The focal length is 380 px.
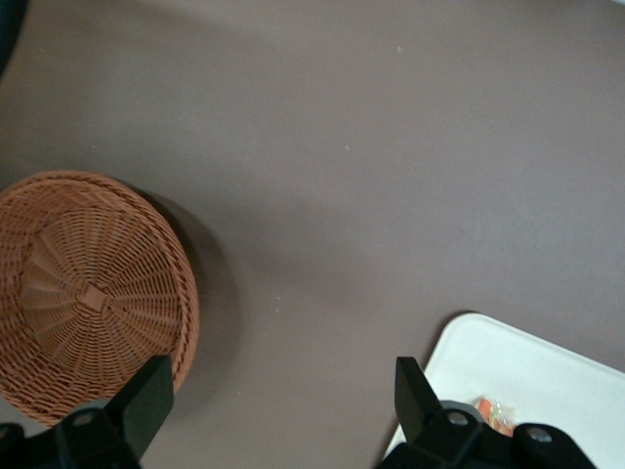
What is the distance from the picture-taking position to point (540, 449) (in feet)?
0.29

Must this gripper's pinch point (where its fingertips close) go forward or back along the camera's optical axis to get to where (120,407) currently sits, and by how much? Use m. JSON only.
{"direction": "back", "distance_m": 0.051}

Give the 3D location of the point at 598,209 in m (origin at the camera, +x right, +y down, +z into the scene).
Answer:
(0.284, -0.030, 0.377)

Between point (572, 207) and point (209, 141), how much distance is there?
1.283 ft

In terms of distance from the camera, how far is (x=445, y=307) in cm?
40.7

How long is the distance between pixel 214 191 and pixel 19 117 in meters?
0.27

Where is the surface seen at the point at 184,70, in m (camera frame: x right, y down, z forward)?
(-0.148, -0.190, 0.425)

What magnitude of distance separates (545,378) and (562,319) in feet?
0.21

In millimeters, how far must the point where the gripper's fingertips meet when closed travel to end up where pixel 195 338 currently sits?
257

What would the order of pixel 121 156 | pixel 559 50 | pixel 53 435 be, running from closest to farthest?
pixel 53 435 < pixel 559 50 < pixel 121 156

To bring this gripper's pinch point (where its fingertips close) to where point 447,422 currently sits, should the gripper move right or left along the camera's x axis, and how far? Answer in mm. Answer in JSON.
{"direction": "right", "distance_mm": 48}

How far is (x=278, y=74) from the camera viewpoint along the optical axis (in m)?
0.41

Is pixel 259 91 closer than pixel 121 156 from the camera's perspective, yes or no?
Yes

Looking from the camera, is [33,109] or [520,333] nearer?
[520,333]

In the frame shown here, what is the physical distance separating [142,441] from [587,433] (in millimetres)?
460

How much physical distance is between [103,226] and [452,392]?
43.6 centimetres

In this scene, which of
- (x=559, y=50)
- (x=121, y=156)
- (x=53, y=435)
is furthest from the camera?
(x=121, y=156)

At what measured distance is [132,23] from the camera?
43.0 centimetres

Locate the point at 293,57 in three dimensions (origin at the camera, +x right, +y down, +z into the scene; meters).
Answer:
(-0.023, -0.197, 0.407)

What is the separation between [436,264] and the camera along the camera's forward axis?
1.326 ft

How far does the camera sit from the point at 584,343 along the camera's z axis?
0.39 meters

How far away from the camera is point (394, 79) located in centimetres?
39.4

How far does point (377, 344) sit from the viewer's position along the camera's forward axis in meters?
0.42

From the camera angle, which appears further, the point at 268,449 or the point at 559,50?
the point at 268,449

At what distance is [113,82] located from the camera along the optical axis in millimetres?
438

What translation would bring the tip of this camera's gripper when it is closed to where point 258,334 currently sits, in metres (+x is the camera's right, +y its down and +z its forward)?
(-0.054, 0.058, 0.277)

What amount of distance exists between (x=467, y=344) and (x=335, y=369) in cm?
14.7
